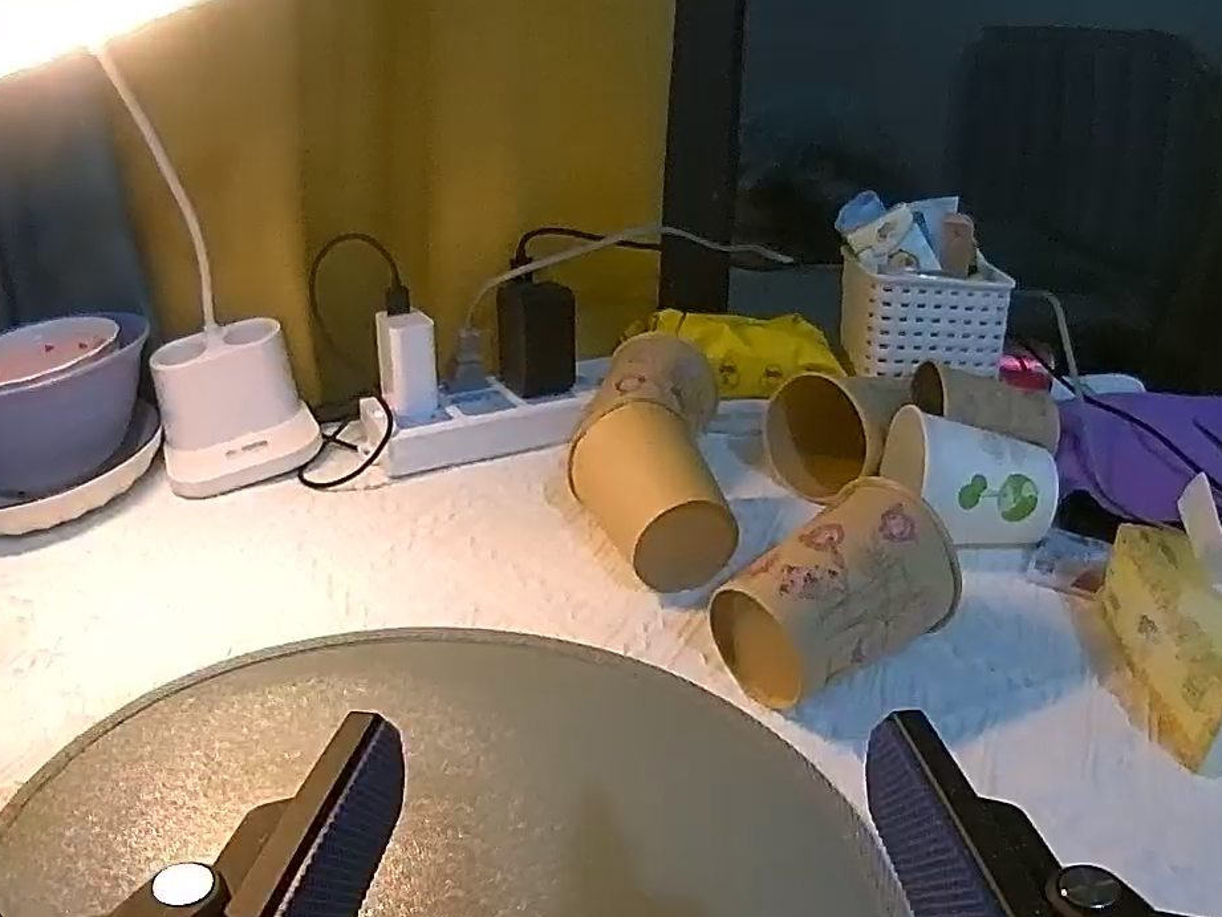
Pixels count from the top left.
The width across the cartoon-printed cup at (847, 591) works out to 5.9 centimetres.
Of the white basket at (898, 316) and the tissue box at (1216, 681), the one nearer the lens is the tissue box.
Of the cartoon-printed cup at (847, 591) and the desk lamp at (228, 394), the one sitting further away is the desk lamp.
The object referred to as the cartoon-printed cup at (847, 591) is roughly 10.2 centimetres long.
